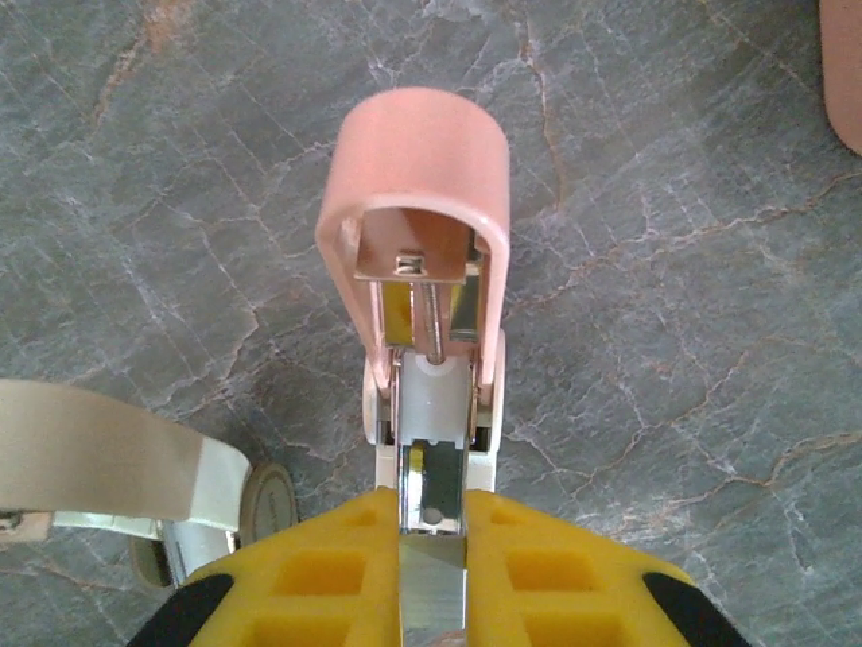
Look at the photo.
For the fingers to point right at the pink stapler near 419,202, the wrist-cam view says move up.
The pink stapler near 419,202 is at a depth of 5 cm.
The vertical component of the staples near 434,587's offset from the gripper axis, in the wrist image, is 1 cm down.
In the wrist camera frame, the gripper points at the beige stapler near 109,452 by going up.
For alignment with the beige stapler near 109,452, the direction of travel is left.
The scene depth at the staples near 434,587 is 9 cm.
